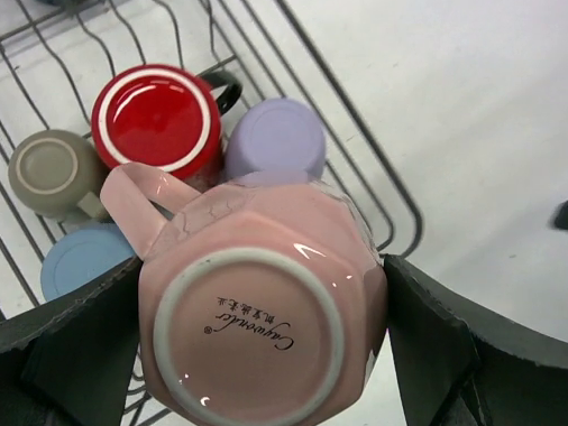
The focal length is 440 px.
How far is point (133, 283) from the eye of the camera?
0.449 ft

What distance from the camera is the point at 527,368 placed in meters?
0.060

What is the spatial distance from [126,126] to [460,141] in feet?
1.011

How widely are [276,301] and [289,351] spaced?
0.041 ft

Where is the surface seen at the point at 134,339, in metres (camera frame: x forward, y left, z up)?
(0.137, 0.047, -0.040)

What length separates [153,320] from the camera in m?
0.104

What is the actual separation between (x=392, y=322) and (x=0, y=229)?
0.352m

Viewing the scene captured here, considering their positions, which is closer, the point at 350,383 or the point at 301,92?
the point at 350,383

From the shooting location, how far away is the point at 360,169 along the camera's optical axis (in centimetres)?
40.5

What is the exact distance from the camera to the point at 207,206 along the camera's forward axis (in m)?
0.116

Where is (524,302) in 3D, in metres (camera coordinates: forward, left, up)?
(0.406, -0.226, -0.084)

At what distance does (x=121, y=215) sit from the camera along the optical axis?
0.476 feet

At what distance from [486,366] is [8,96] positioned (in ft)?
1.409

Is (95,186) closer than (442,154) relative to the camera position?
Yes

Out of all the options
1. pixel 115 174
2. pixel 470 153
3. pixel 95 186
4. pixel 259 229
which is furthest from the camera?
pixel 470 153

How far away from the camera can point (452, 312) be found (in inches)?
3.58

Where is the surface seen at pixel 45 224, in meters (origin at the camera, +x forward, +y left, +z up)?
(0.364, 0.199, -0.010)

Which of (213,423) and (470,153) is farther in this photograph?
(470,153)

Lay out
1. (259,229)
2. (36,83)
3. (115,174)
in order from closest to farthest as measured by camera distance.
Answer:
(259,229), (115,174), (36,83)

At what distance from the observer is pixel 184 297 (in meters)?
0.102

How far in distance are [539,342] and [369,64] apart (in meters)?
0.390

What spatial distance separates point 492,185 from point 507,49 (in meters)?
0.147

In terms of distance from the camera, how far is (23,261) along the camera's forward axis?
359mm
